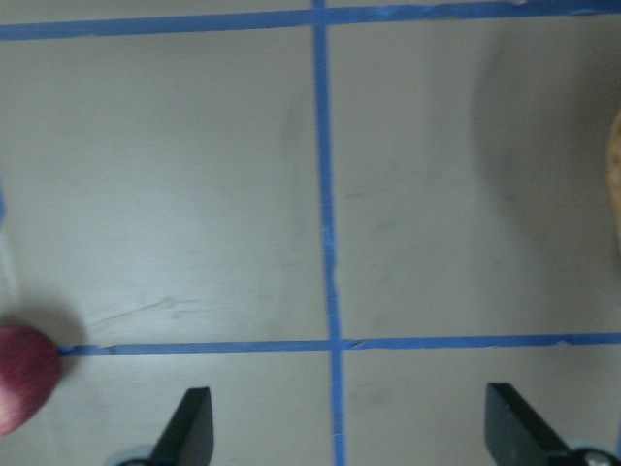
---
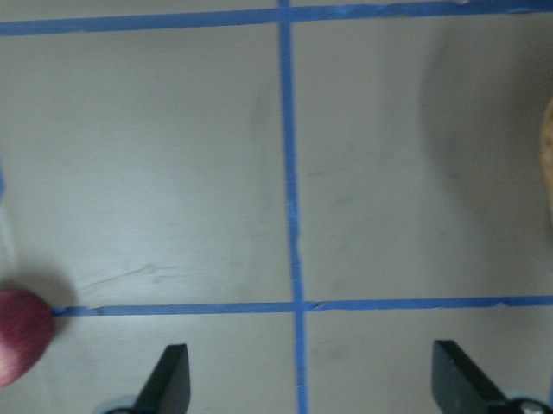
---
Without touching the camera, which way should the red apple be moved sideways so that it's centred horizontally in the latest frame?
right

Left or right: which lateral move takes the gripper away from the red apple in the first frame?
right

